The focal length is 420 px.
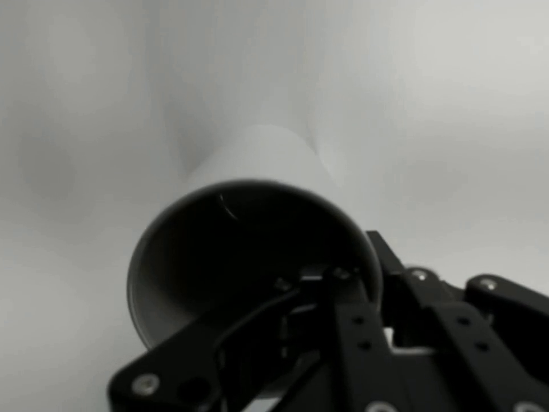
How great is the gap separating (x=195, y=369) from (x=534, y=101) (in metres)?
0.252

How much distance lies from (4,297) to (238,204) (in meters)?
0.175

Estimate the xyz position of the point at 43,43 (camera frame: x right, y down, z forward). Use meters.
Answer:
(-0.125, -0.088, 0.230)

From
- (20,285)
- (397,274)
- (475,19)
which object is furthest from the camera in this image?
(20,285)

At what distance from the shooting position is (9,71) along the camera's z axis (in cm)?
23.5

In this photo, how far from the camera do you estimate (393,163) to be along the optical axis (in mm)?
260

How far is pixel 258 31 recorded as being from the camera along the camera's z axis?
230 millimetres

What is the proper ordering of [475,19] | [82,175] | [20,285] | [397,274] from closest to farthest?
[397,274], [475,19], [82,175], [20,285]

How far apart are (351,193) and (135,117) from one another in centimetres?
13.9

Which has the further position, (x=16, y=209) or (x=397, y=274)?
(x=16, y=209)

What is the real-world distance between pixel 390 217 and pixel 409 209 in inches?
0.52

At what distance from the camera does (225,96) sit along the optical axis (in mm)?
242

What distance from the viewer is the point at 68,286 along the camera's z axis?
0.287 meters

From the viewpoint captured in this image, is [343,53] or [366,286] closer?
[366,286]

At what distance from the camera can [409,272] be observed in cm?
12.9

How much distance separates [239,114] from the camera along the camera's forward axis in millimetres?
246

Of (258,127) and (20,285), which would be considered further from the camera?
(20,285)

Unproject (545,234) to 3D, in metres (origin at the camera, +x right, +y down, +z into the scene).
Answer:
(0.183, 0.020, 0.280)

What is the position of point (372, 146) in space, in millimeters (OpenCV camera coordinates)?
(60, -36, 255)

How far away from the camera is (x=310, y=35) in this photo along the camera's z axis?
0.758 ft

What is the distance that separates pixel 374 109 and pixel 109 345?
246mm

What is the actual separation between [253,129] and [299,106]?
0.030 metres

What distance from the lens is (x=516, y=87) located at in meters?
0.244
